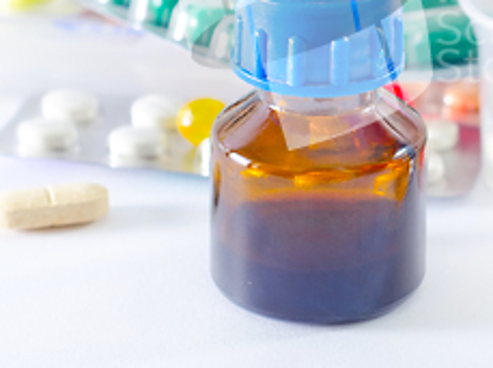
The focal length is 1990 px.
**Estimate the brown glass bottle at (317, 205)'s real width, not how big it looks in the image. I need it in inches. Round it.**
1 in

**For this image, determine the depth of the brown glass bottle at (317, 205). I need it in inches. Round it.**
10 in

